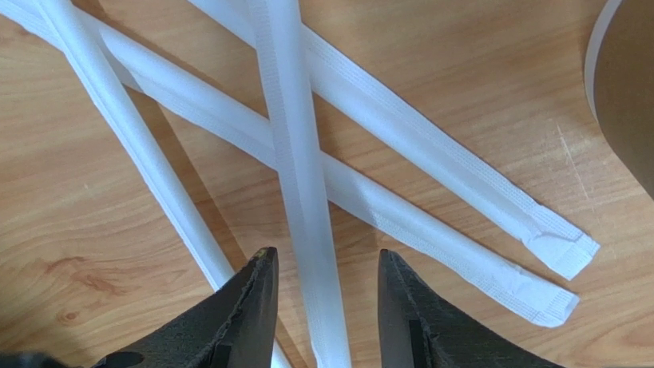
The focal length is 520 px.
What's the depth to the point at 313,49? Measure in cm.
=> 13.2 cm.
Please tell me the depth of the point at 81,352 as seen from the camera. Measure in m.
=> 0.183 m.
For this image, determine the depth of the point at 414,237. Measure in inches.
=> 6.1 in.
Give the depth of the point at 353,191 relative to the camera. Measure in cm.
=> 14.8 cm.
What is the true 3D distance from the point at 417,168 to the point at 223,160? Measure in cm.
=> 5.5 cm.
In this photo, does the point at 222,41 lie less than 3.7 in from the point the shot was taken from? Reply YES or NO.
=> NO.
